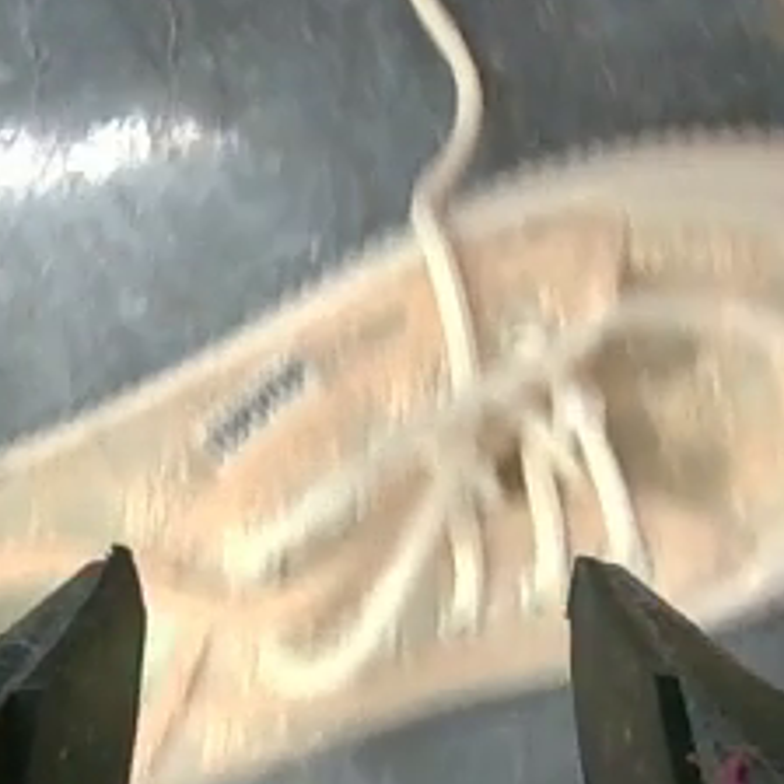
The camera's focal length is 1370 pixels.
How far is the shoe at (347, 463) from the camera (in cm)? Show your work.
Real size ≈ 8.0 cm
Edge pixels: (295, 298), (427, 711)
Apparent size = √((427 − 295)² + (711 − 298)²) = 434 px
Depth = focal length × real size / apparent size = 1370 × 8.0 / 434 = 25.3 cm
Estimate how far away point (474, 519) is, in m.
0.240
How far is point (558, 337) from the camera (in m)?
0.247
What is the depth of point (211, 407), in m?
0.243
